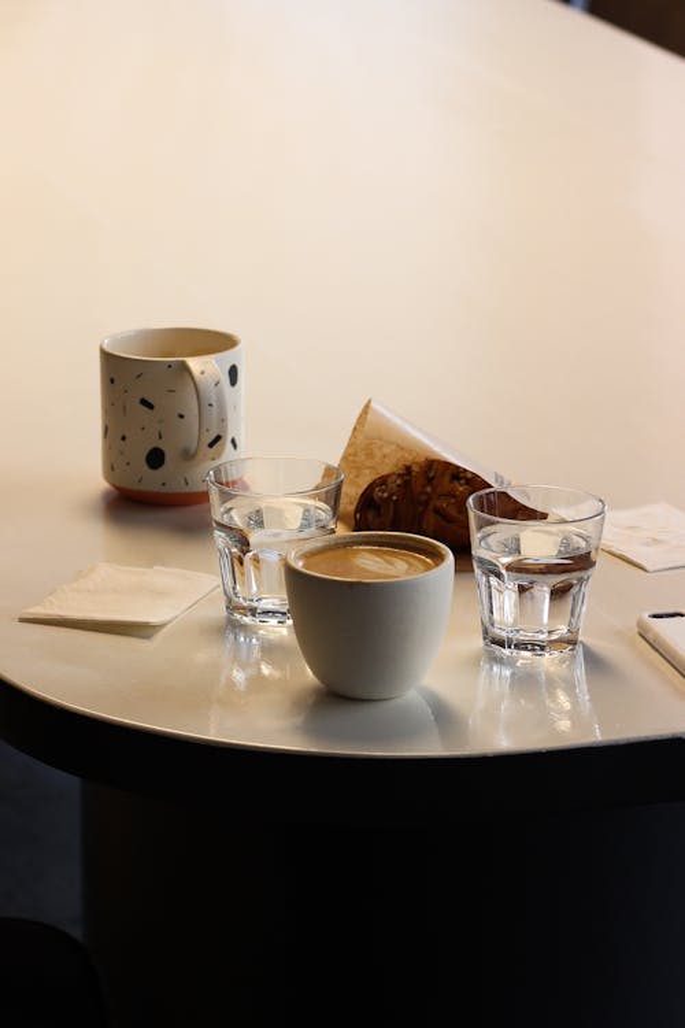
Taking depth into account, the paper napkin at (122, 598) and the speckled ceramic mug at (169, 410) are 0.2 m apart.
Taking depth into account, the spot at (252, 558) and the spot at (44, 470) are 0.3 m apart.
Taking depth into account, the pastry in paper bag at (408, 481) and the spot at (534, 831) are 0.2 m apart.
Taking depth into account, the spot at (187, 580) and the drinking glass at (533, 564) are 0.2 m apart.
The distance between the lens and the speckled ceramic mug is 1.4 m.
